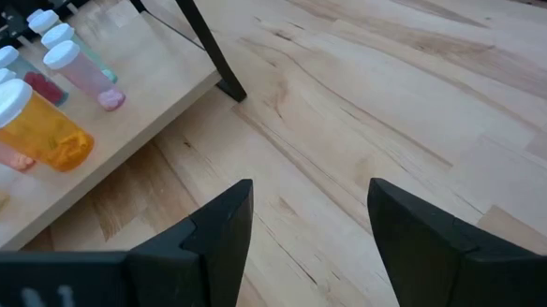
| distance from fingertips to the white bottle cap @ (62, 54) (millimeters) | 236 |
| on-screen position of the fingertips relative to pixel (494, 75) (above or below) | below |
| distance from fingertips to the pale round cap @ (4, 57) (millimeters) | 315 |
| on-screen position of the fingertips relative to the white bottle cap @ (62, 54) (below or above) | below |
